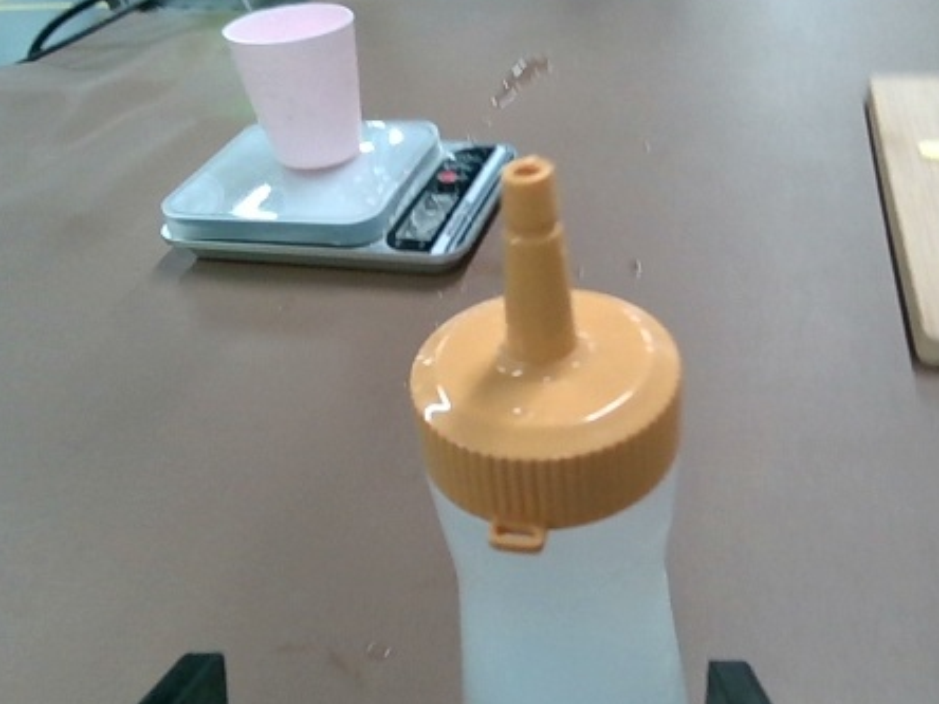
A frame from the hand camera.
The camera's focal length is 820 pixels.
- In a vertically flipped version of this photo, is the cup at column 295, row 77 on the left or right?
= left
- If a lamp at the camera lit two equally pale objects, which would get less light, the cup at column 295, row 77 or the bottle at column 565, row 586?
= the cup
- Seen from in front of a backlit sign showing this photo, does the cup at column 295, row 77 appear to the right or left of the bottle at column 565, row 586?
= left
